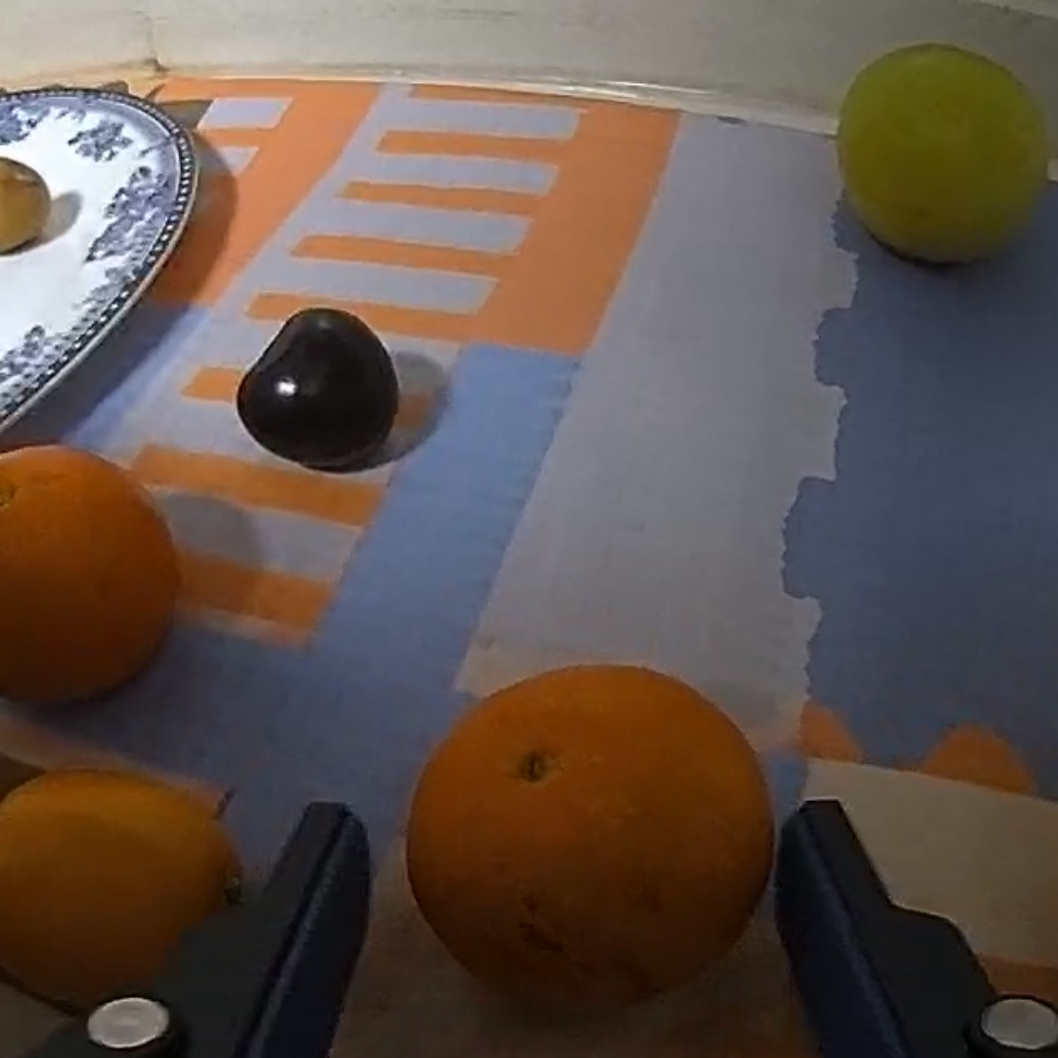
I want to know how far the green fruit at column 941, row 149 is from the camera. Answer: 19.2 cm
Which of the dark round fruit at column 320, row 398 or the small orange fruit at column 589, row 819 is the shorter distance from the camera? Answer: the small orange fruit
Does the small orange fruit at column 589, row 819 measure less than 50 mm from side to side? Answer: yes
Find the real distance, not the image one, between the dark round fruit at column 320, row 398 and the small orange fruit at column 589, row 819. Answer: 9.6 cm
